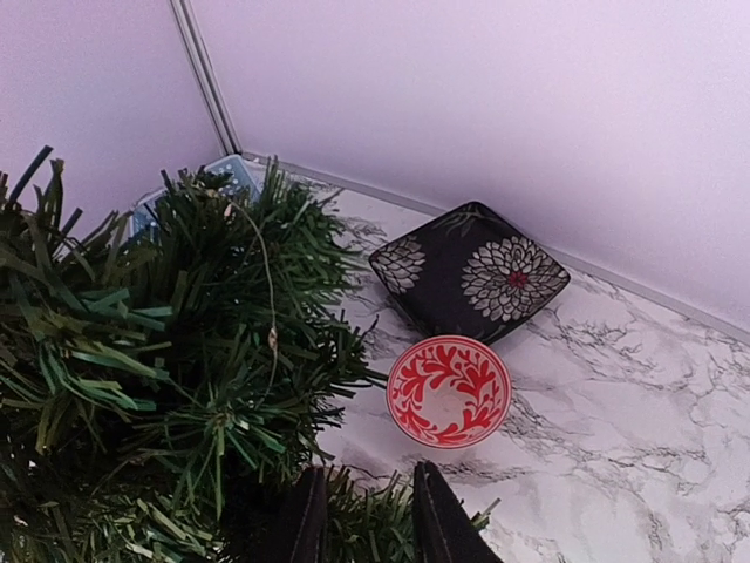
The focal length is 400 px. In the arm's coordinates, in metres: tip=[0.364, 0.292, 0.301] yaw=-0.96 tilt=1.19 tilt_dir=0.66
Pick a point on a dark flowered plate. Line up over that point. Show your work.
Dark flowered plate: at (464, 275)
Where the gripper would land: (410, 548)
Offset right in the image ≈ 0.090 m
Offset up in the image ≈ 0.310 m
Image right, in the arm's axes = (cos(yaw), sin(yaw)) = (cos(-0.96), sin(-0.96)) = (0.574, -0.819)
Image up, in the arm's axes = (-sin(yaw), cos(yaw)) = (0.819, 0.574)
Move = offset right × image right + offset up × image up = 0.090 × (0.574, -0.819) + 0.310 × (0.819, 0.574) = (0.306, 0.104) m
New position = tip + move = (0.364, 0.292) + (0.306, 0.104) = (0.670, 0.396) m
Length of the move = √(0.306² + 0.104²) = 0.323 m
Lined up before the move (within 0.02 m)? 0.323 ≥ 0.02, so no
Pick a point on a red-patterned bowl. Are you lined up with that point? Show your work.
Red-patterned bowl: at (449, 384)
Where the gripper would land: (410, 548)
Offset right in the image ≈ 0.050 m
Offset up in the image ≈ 0.160 m
Image right, in the arm's axes = (cos(yaw), sin(yaw)) = (cos(-0.96), sin(-0.96)) = (0.574, -0.819)
Image up, in the arm's axes = (-sin(yaw), cos(yaw)) = (0.819, 0.574)
Move = offset right × image right + offset up × image up = 0.050 × (0.574, -0.819) + 0.160 × (0.819, 0.574) = (0.160, 0.051) m
New position = tip + move = (0.364, 0.292) + (0.160, 0.051) = (0.524, 0.343) m
Length of the move = √(0.160² + 0.051²) = 0.168 m
Lined up (within 0.02 m)? 0.168 ≥ 0.02, so no
